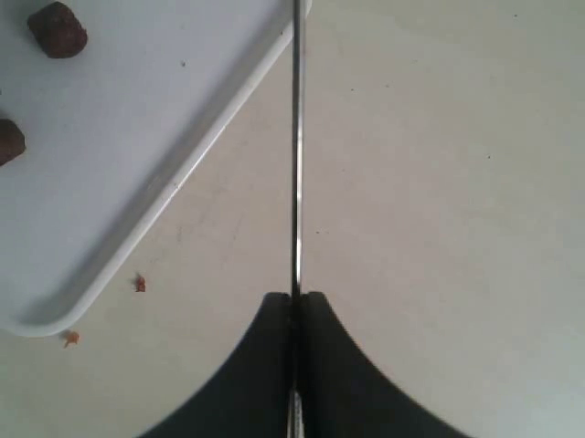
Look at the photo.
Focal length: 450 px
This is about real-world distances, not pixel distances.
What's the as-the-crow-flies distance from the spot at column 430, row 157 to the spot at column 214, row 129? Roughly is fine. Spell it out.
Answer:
Thirteen centimetres.
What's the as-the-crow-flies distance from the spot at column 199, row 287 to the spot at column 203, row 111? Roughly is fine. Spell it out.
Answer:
Ten centimetres.
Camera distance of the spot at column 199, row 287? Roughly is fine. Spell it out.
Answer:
Twenty-six centimetres.
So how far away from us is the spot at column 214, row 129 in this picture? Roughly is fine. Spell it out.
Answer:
Twenty-five centimetres.
